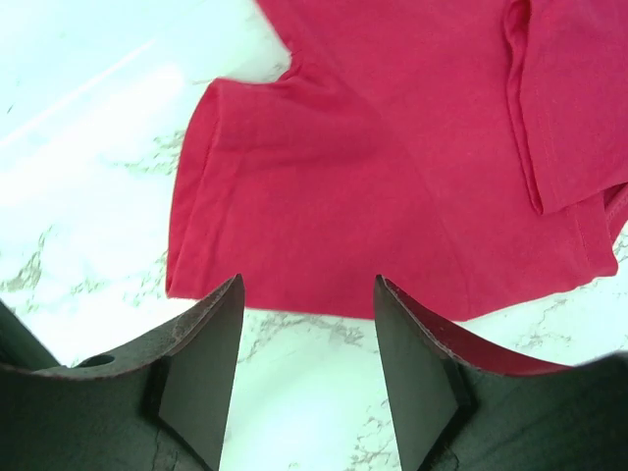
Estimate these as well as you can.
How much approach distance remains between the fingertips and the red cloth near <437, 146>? 5.2 inches
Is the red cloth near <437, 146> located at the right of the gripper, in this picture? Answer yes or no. Yes
